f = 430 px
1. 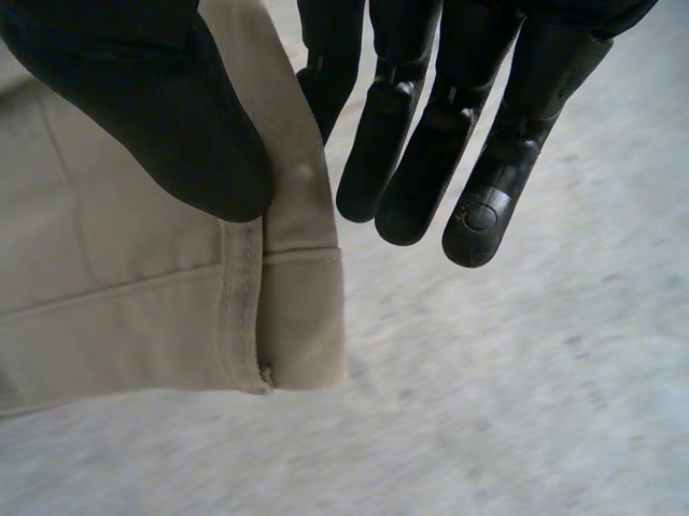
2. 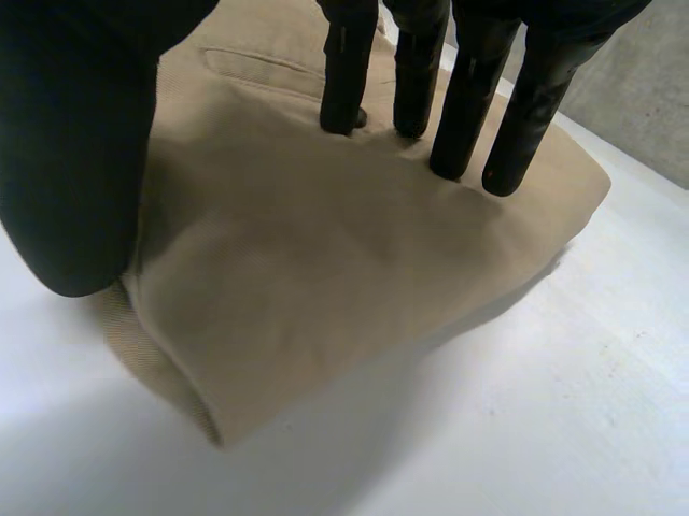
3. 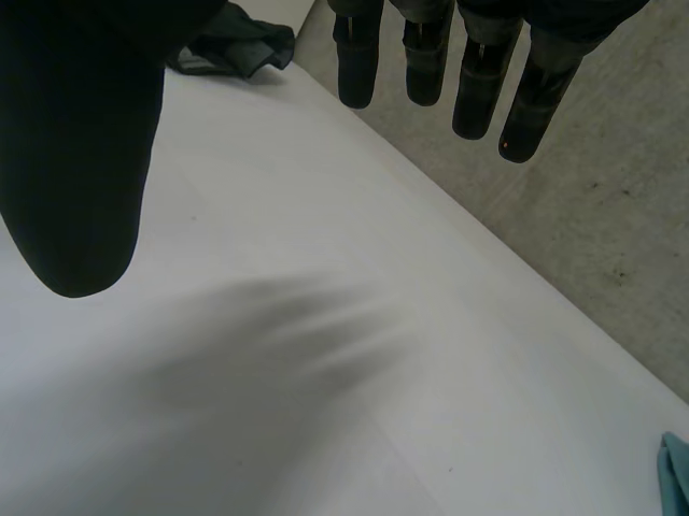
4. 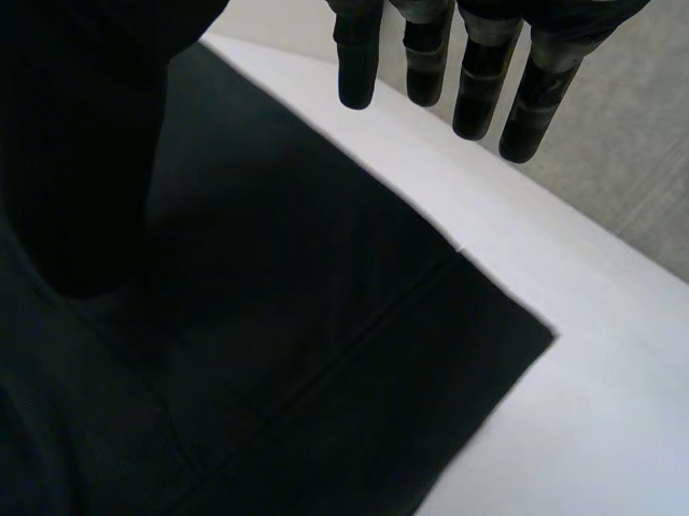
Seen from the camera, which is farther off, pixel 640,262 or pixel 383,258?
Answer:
pixel 640,262
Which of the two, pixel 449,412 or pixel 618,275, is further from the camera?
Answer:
pixel 618,275
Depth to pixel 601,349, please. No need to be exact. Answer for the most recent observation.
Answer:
28 cm
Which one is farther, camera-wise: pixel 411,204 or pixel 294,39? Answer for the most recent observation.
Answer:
pixel 294,39
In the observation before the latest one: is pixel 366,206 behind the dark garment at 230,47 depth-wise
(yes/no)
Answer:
no
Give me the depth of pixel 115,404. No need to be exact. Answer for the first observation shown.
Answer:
46 cm
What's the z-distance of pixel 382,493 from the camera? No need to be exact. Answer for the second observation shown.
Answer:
10 cm
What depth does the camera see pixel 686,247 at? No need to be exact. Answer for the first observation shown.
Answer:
70 cm
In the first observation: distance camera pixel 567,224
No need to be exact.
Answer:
67 cm
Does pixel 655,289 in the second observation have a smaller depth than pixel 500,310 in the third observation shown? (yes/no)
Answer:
yes
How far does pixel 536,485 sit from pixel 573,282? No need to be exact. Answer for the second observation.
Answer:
13 cm
